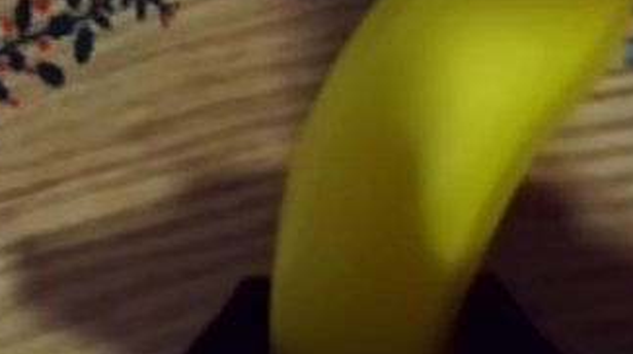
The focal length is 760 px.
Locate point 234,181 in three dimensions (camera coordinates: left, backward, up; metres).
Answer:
(0.016, -0.153, -0.001)

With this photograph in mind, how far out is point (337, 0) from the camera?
0.459 ft

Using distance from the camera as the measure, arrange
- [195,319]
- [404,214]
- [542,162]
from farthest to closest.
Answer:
[195,319], [542,162], [404,214]

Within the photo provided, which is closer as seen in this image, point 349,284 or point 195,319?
point 349,284

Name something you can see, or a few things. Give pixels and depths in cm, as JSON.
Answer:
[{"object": "round wooden board", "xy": [53, 174], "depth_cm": 16.0}, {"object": "yellow banana", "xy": [443, 135], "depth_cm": 10.3}]

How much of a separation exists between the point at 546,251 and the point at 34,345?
0.391 feet

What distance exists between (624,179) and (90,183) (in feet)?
0.358

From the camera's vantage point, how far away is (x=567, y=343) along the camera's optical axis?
0.468 ft

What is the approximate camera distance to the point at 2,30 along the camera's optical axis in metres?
0.154

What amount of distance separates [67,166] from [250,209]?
42mm

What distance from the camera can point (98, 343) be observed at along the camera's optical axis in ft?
0.548

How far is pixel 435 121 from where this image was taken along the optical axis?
10.3cm

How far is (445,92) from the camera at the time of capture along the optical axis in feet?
0.337

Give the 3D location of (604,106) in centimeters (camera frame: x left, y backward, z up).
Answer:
(-5.3, -13.1, 1.3)

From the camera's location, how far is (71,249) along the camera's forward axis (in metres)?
0.164

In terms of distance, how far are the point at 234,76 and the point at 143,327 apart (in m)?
0.060

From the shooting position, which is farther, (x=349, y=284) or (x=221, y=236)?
(x=221, y=236)

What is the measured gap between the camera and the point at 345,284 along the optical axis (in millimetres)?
108
